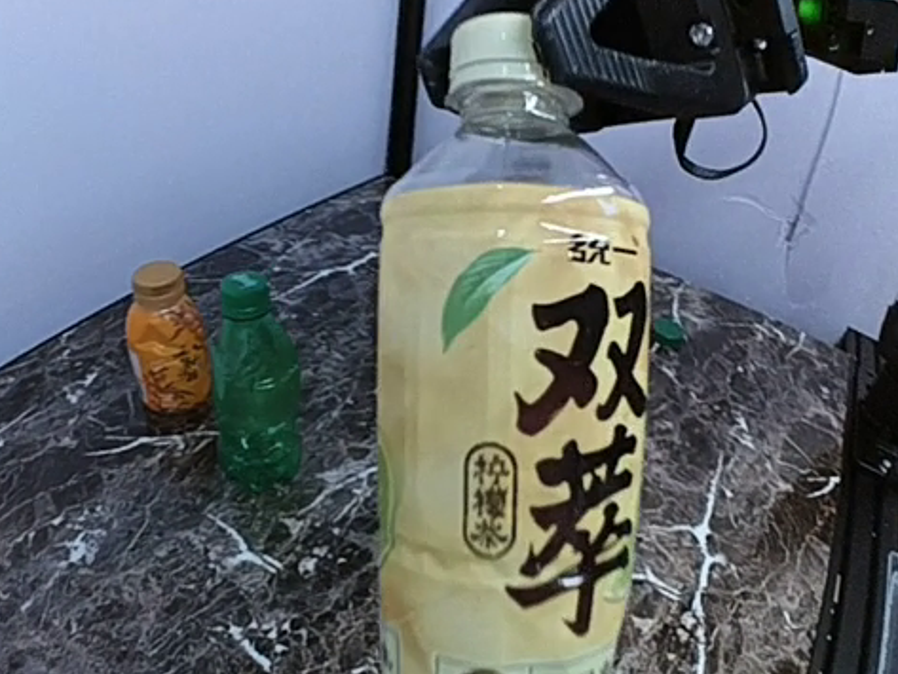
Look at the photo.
Operator: After turning this image 90 degrees to the right, is the orange bottle at (168, 337) in the top or bottom half?
Robot: top
Operator: Scanned at equal distance, which of the orange bottle at (168, 337) or the green cap at (243, 291) would fill fewer pixels of a time-of-flight sensor's image?
Robot: the green cap
Operator: The orange bottle at (168, 337) gets reached by a sideways scan starting at the image centre if the scan goes which way, right or left?
Robot: left
Operator: Suppose a robot must pull the green cap at (243, 291), not push it, so it ends up further off-centre in the image. Which side of the green cap at (243, 291) should the gripper hold, left or right?
Robot: left
